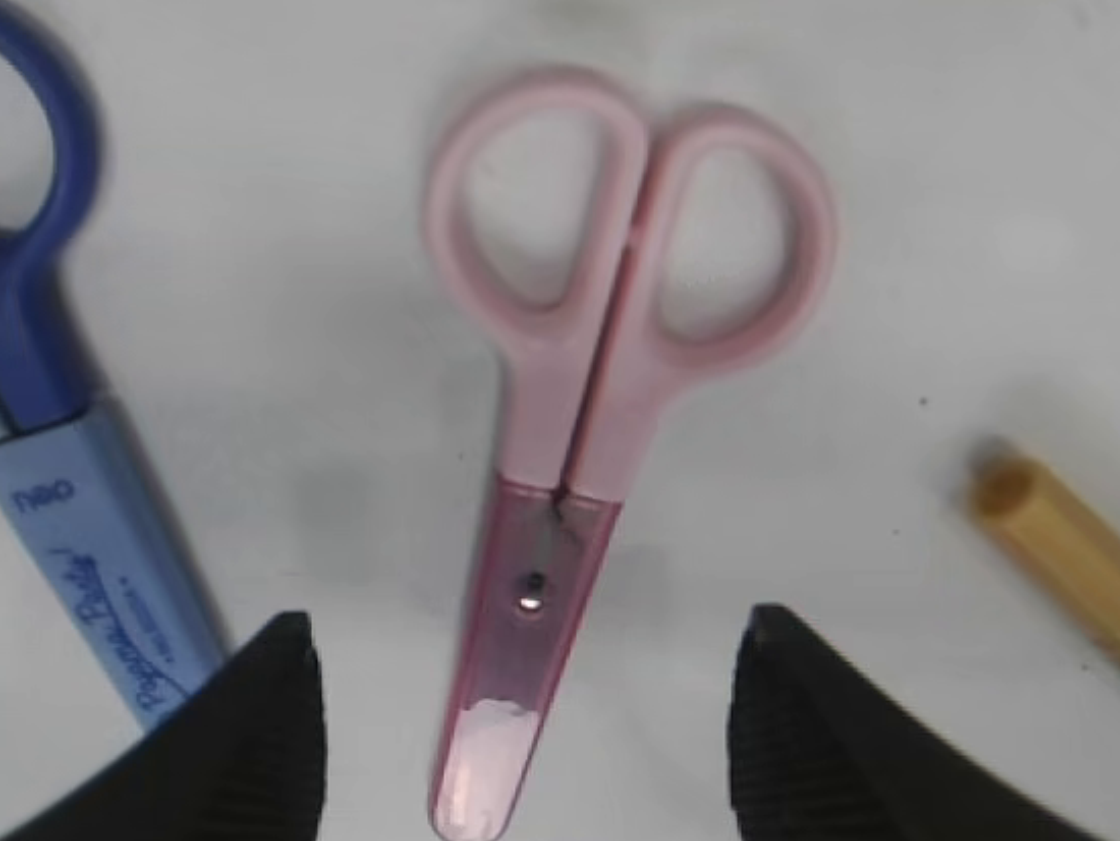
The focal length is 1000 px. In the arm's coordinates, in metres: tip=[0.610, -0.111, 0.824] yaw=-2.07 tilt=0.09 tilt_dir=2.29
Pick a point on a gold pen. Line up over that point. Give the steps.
Gold pen: pixel (1078, 569)
Where the gripper would land: (524, 526)
Offset right in the image ~ 0.077 m
Offset up in the image ~ -0.003 m
Image right, in the arm's axes = (cos(yaw), sin(yaw)) = (cos(-2.07), sin(-2.07)) = (-0.479, -0.878)
Image up, in the arm's axes = (-sin(yaw), cos(yaw)) = (0.878, -0.479)
Move = offset right * image right + offset up * image up = 0.077 * (-0.479, -0.878) + (-0.003) * (0.878, -0.479) = (-0.040, -0.066) m
Target = tip + move = (0.610, -0.111) + (-0.040, -0.066) = (0.570, -0.177) m
Distance to move = sqrt((-0.040)**2 + (-0.066)**2) = 0.077 m
Lined up to begin with (within 0.02 m)? 0.077 >= 0.02, so no
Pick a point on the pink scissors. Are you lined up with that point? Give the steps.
Pink scissors: pixel (579, 385)
Where the gripper would land: (524, 526)
Offset right in the image ~ 0.008 m
Offset up in the image ~ 0.021 m
Image right, in the arm's axes = (cos(yaw), sin(yaw)) = (cos(-2.07), sin(-2.07)) = (-0.479, -0.878)
Image up, in the arm's axes = (-sin(yaw), cos(yaw)) = (0.878, -0.479)
Move = offset right * image right + offset up * image up = 0.008 * (-0.479, -0.878) + 0.021 * (0.878, -0.479) = (0.015, -0.017) m
Target = tip + move = (0.610, -0.111) + (0.015, -0.017) = (0.625, -0.128) m
Distance to move = sqrt(0.015**2 + (-0.017)**2) = 0.023 m
Lined up (within 0.02 m)? 0.023 >= 0.02, so no
